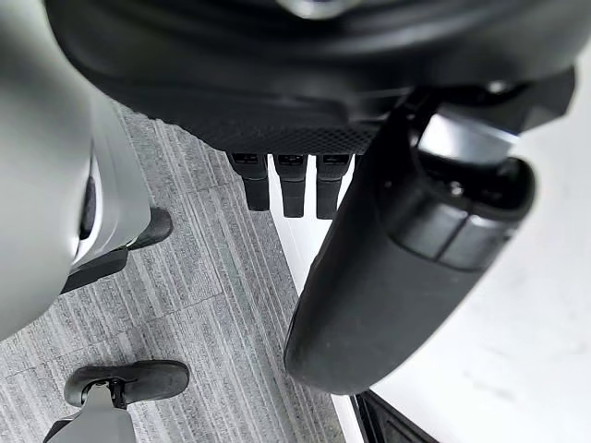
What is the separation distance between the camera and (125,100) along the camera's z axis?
5.3cm

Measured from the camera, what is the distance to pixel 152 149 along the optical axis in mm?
520

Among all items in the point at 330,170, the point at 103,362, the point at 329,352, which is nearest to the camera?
the point at 329,352

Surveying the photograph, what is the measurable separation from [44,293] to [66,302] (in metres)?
0.49

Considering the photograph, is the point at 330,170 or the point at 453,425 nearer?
the point at 330,170

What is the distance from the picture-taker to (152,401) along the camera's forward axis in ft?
1.69

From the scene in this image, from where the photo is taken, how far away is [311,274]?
0.06m

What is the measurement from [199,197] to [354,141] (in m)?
0.53

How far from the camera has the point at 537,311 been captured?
16.6 cm

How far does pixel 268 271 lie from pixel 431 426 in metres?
0.39

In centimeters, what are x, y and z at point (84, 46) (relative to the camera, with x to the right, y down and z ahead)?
(-3.6, -3.0, 4.3)

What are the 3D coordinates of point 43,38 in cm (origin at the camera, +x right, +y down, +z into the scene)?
(-8.6, -6.3, 8.4)

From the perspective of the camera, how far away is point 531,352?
0.18 m

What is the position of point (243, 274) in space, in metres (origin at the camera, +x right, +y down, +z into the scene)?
(-0.140, 0.086, 0.576)

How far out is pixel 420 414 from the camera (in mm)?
324

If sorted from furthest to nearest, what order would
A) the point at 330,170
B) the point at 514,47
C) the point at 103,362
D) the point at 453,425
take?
the point at 103,362 → the point at 453,425 → the point at 330,170 → the point at 514,47

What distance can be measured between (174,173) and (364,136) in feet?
1.79

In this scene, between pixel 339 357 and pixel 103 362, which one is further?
pixel 103 362

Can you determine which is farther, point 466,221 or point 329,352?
point 329,352

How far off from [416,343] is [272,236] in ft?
1.81

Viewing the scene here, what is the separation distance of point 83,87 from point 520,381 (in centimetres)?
30.1

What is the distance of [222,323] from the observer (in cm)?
55.8

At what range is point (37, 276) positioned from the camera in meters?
0.10
